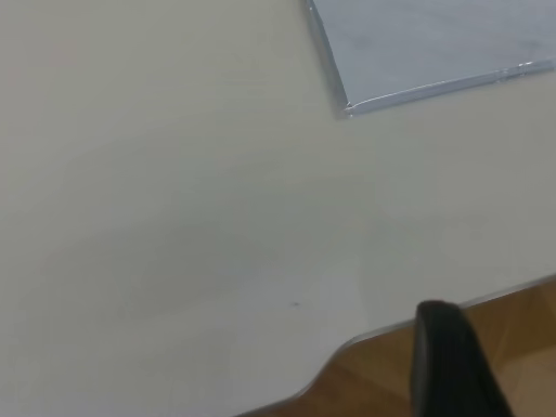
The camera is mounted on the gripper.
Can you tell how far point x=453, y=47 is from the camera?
23.2 inches

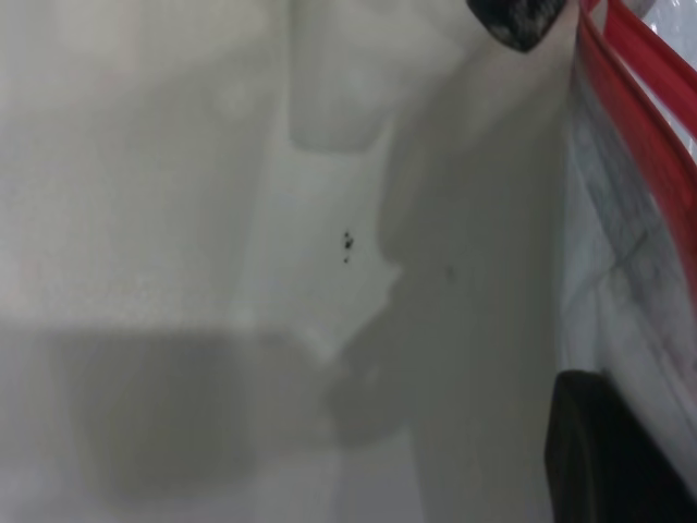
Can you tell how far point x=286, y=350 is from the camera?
6.8 inches

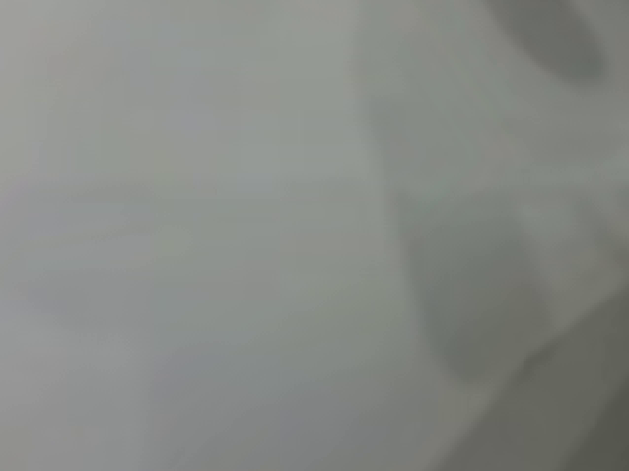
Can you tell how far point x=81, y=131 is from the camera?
11.9 inches

